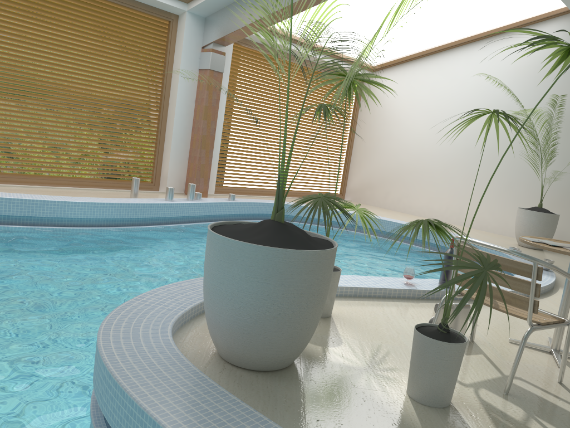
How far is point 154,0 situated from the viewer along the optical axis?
25.5 feet

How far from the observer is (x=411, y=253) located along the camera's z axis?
7758 mm

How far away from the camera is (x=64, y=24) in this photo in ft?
24.2

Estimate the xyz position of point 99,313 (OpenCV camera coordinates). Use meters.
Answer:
(-1.31, 0.70, 3.50)

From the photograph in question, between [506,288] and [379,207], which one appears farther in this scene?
[379,207]

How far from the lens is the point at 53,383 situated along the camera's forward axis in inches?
98.4

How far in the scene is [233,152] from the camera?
10042 mm

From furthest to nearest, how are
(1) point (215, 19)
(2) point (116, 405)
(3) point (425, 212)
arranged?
(3) point (425, 212), (1) point (215, 19), (2) point (116, 405)

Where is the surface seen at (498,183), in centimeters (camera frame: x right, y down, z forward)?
(427, -61, 987)

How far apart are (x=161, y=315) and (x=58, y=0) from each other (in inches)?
250

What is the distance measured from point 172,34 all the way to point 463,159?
248 inches

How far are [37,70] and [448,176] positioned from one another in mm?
7996

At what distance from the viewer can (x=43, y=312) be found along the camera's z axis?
337 cm

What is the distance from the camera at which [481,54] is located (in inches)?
399

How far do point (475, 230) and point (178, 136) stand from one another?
6.09 m

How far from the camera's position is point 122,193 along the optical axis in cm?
783

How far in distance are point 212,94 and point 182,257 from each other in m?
3.99

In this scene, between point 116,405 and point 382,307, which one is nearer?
point 116,405

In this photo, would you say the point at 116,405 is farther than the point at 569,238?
No

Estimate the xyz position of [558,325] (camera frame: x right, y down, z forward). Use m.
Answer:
(1.49, 0.61, 2.70)

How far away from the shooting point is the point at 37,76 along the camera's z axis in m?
7.24

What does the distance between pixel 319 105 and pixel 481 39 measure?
8497 mm

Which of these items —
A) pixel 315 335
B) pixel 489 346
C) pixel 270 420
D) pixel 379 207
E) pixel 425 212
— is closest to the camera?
pixel 270 420
